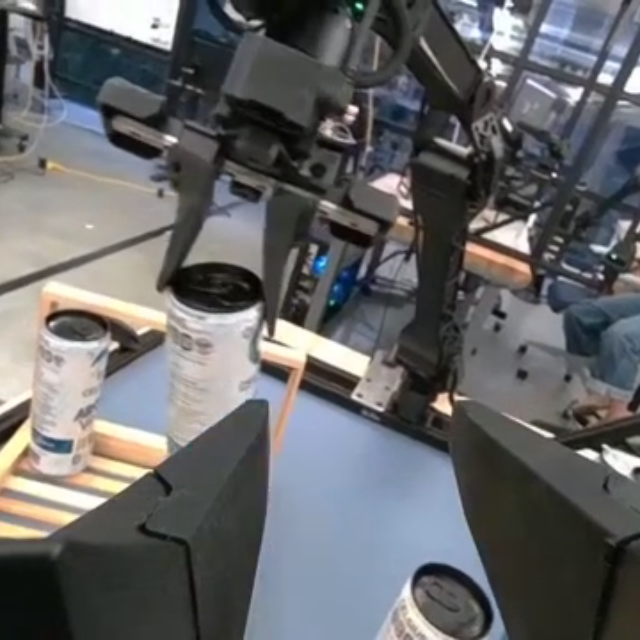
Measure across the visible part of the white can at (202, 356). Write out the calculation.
True size ≈ 5.5 cm
Endpoints: (168, 356), (260, 356)
Size in the image = 260 − 168 = 92 px
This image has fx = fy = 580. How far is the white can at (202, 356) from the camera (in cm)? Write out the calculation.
Depth = focal length × true size / size in the image = 580 × 5.5 / 92 = 34.7 cm
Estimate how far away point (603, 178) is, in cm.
340.8
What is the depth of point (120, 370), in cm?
74.2
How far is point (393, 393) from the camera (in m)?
0.843
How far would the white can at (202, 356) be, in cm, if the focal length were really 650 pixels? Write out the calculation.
Depth = focal length × true size / size in the image = 650 × 5.5 / 92 = 38.9 cm
